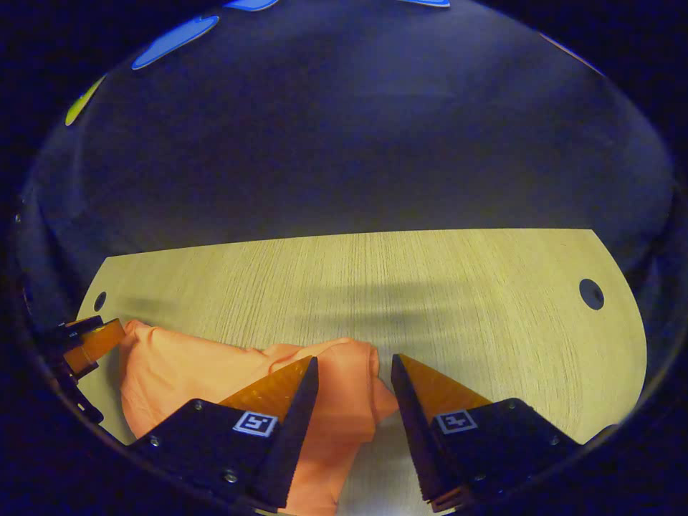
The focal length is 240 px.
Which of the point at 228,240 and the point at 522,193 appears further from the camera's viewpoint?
the point at 228,240

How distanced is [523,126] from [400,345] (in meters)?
0.35

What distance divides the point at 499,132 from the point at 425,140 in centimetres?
10.2

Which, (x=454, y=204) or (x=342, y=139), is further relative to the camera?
(x=454, y=204)

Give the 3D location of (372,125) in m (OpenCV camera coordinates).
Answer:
(0.029, -0.169, 0.216)

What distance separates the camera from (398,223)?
0.35 meters

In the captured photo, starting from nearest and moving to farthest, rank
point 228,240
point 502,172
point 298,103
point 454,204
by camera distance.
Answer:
point 298,103
point 502,172
point 454,204
point 228,240

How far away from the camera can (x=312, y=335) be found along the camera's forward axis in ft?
0.87

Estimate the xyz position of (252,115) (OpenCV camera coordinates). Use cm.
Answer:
(-10.9, -18.9, 20.5)

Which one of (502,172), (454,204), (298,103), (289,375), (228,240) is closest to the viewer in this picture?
(289,375)

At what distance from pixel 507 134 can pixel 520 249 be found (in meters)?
0.23

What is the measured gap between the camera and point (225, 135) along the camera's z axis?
222mm

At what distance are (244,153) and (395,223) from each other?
0.25 m

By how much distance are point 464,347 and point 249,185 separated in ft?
1.19

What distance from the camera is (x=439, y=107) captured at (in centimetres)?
18.7

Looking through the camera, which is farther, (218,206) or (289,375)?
(218,206)

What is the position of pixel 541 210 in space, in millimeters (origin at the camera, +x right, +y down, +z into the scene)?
(354, -102, 293)

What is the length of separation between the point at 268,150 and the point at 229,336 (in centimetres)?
27.8

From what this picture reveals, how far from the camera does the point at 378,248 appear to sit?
35.8 cm

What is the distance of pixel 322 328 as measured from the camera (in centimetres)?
27.1

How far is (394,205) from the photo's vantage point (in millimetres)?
319

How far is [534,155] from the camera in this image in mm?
206

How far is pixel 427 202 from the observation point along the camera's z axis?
0.31 meters
